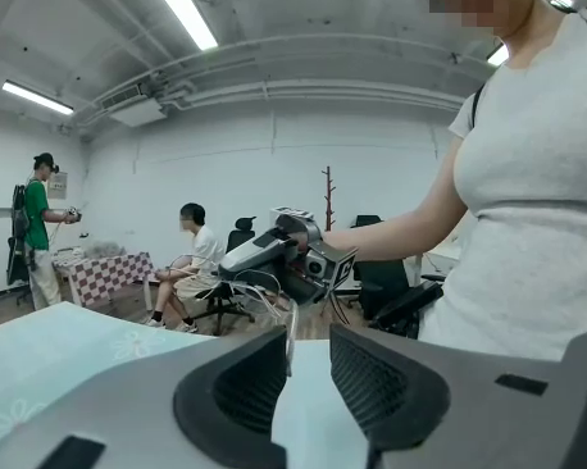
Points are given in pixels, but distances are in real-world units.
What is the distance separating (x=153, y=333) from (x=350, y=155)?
2773 mm

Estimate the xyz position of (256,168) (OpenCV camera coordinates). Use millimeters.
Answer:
(-523, -934, 2652)

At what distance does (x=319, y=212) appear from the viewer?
260.7cm

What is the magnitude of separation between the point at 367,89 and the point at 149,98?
3.13 metres

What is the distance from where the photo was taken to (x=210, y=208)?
107.32 inches

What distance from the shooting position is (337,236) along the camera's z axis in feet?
0.97

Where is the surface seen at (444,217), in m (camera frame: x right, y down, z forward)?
(0.242, -0.027, 0.260)

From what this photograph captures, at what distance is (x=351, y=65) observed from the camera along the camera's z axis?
84.69 inches

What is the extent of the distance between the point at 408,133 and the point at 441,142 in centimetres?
60.5

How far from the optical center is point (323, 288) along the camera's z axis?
0.26 metres

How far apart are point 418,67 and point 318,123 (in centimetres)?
172.9

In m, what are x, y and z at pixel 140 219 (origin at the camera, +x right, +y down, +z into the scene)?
(-2.577, -0.236, 2.826)

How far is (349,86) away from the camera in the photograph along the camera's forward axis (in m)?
2.14

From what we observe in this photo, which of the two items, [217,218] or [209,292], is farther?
[217,218]

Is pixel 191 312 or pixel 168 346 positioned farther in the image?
pixel 191 312

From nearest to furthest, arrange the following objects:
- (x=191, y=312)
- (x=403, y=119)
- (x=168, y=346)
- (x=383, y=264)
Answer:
(x=168, y=346) < (x=383, y=264) < (x=191, y=312) < (x=403, y=119)

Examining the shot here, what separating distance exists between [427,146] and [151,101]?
13.648ft

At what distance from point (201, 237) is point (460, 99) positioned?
158.46 inches

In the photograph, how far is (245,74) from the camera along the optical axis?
237.7 cm

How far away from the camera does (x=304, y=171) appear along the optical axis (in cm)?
260.2

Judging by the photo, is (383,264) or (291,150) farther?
(291,150)

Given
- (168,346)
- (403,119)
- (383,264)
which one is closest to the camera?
(168,346)

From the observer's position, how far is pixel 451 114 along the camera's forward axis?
2330mm
